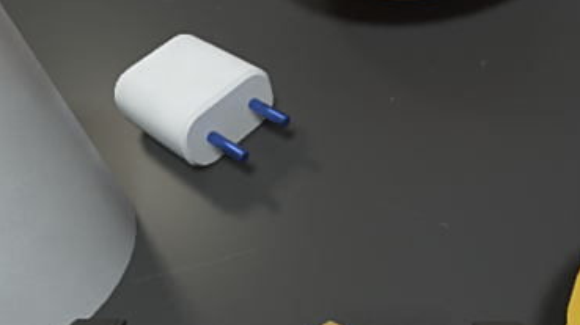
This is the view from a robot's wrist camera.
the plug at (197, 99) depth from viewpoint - 7.4 in
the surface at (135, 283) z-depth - 6.8 in
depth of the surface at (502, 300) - 5.7 in
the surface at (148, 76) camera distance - 7.9 in
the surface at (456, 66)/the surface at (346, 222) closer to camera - The surface at (346, 222)
